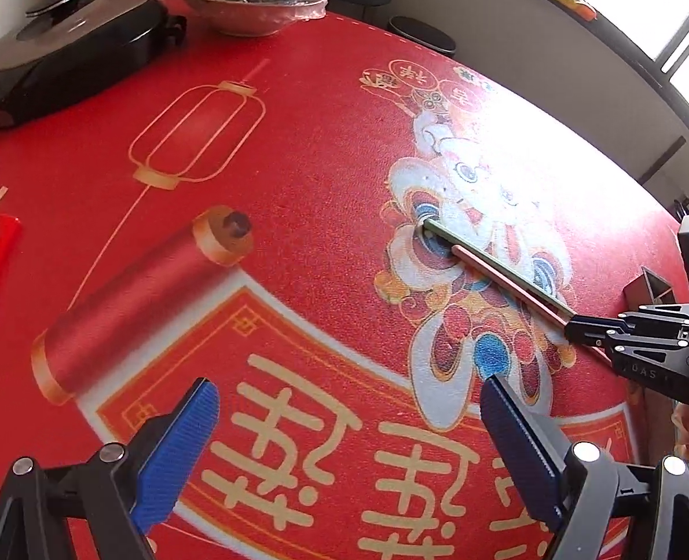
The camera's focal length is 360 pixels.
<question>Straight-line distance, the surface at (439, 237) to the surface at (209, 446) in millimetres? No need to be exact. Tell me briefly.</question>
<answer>I'd say 226 millimeters.</answer>
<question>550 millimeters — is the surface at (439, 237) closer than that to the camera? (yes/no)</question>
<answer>yes</answer>
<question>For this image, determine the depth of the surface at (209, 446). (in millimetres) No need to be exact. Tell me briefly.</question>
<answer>The camera is 165 millimeters from the surface at (209, 446).</answer>
